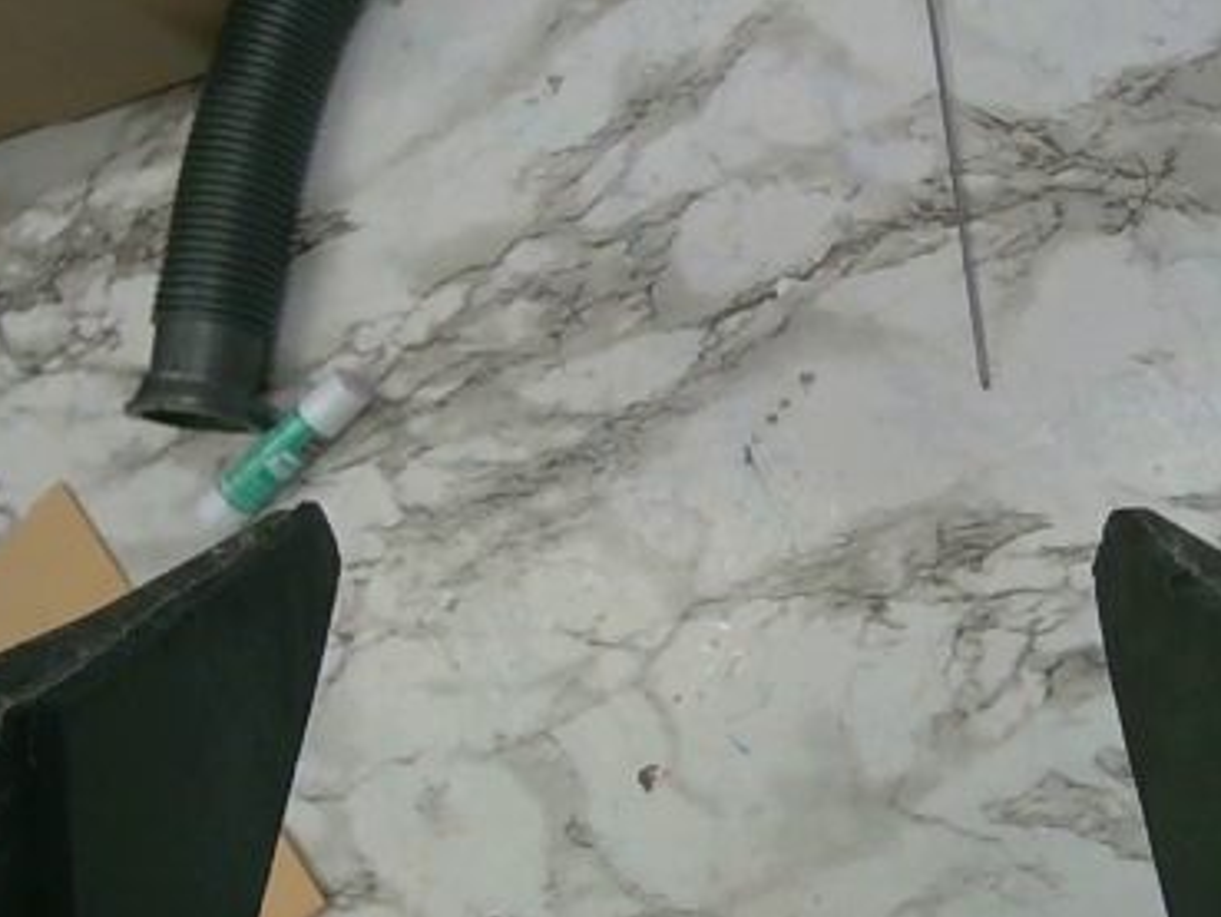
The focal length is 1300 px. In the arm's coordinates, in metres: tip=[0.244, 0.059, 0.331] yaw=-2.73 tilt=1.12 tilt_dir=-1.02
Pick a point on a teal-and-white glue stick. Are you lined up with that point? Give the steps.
Teal-and-white glue stick: at (256, 481)
Spot straight below the gripper: (1000, 633)
Offset right in the picture ≈ -0.290 m
Offset up in the picture ≈ 0.064 m
Picture right, in the arm's axes = (cos(yaw), sin(yaw)) = (cos(-2.73), sin(-2.73)) = (-0.916, -0.400)
Picture up, in the arm's axes = (-sin(yaw), cos(yaw)) = (0.400, -0.916)
Move = offset right × picture right + offset up × picture up = -0.290 × (-0.916, -0.400) + 0.064 × (0.400, -0.916) = (0.291, 0.057) m
Goal = tip + move = (0.244, 0.059) + (0.291, 0.057) = (0.535, 0.116) m
Length of the move = √(0.291² + 0.057²) = 0.297 m
Lined up (within 0.02 m)? 0.297 ≥ 0.02, so no
